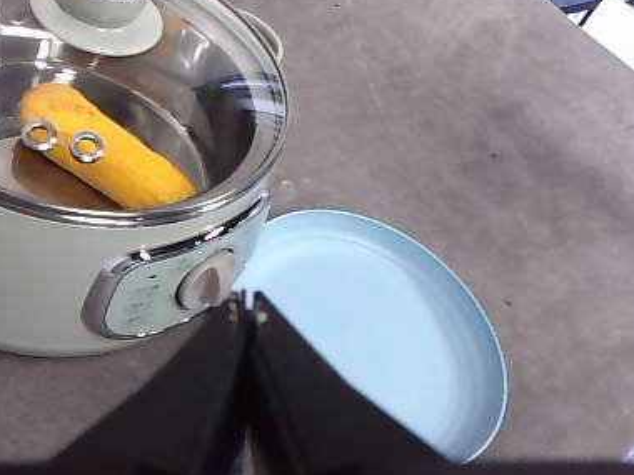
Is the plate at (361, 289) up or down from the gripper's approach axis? down
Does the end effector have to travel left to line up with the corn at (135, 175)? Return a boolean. true
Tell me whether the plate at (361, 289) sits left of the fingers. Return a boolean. false
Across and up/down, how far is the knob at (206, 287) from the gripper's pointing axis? left by 2.1 cm / down by 13.2 cm
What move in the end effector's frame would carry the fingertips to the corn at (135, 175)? left by 6.6 cm / down by 9.3 cm / forward by 30.6 cm
